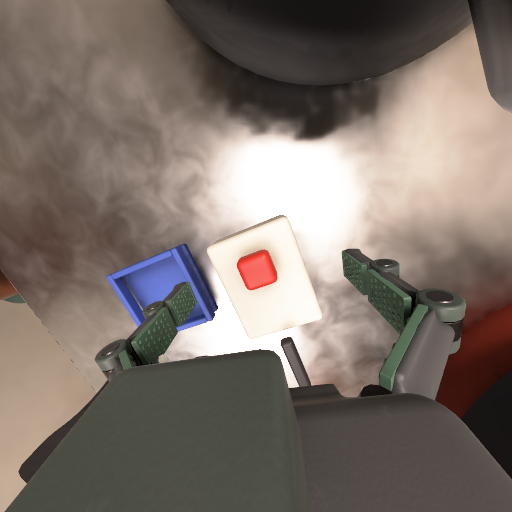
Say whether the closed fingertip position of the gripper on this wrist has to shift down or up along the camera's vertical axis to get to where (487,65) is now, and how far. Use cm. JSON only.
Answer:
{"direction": "up", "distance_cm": 13.5}

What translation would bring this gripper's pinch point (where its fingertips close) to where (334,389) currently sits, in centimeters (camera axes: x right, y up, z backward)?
(1.3, -1.4, 12.3)

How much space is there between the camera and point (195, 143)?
0.878ft

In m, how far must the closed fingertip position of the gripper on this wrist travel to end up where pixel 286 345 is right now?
0.13

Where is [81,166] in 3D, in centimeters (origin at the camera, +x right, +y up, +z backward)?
(-26.8, 13.8, -28.8)

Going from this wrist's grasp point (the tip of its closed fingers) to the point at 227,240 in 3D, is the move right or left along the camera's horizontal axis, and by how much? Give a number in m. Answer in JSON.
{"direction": "left", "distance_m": 0.045}

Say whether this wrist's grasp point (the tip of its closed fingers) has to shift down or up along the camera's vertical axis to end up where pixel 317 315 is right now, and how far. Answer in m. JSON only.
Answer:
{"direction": "down", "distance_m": 0.065}

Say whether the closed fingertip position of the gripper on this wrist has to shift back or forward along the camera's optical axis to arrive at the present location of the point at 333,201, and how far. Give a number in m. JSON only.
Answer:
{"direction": "forward", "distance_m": 0.105}

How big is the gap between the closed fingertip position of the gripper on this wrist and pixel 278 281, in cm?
9.1

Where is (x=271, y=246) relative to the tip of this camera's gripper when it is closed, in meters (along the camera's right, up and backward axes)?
(0.013, 0.033, -0.074)

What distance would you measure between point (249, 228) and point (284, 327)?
0.15m

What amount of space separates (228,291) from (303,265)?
11.1 centimetres

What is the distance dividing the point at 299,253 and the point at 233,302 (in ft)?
0.39

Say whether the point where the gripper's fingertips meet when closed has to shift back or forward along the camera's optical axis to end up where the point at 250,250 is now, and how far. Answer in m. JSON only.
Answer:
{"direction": "forward", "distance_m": 0.077}

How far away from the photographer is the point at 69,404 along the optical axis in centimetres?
128.2

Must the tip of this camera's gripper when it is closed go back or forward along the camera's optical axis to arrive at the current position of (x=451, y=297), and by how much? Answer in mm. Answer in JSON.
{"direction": "back", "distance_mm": 90}

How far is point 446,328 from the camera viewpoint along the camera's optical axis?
77 millimetres

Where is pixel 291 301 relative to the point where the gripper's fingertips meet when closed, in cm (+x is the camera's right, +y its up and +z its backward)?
(4.3, -4.4, -9.3)

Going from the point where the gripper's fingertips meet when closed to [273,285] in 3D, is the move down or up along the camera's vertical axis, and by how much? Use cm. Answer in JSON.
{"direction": "down", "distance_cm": 2.1}

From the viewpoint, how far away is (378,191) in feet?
0.88
